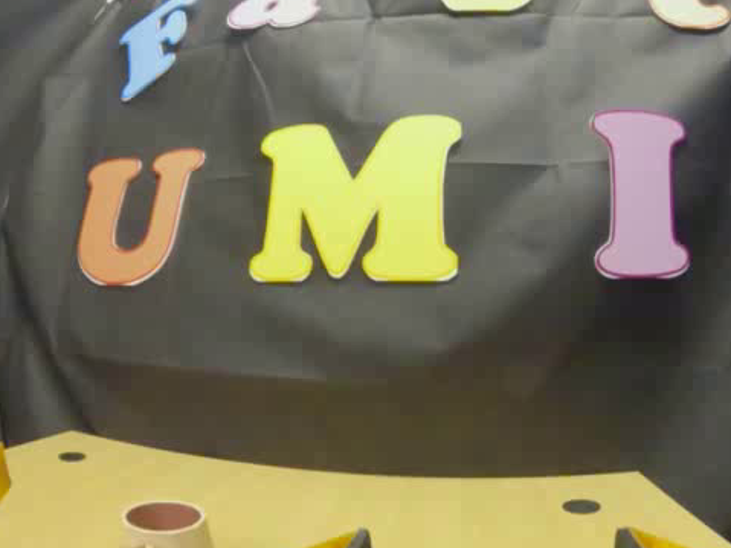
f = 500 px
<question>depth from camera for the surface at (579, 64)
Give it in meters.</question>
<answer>0.772 m.</answer>
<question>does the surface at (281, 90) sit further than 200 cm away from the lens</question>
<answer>No.</answer>
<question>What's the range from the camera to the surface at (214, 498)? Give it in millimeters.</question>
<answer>614 mm.</answer>
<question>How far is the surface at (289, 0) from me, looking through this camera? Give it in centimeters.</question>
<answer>103.1 cm.</answer>
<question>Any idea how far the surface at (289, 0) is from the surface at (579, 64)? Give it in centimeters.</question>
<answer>72.4 cm.</answer>
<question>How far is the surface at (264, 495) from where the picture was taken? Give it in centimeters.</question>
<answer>63.5 cm.</answer>
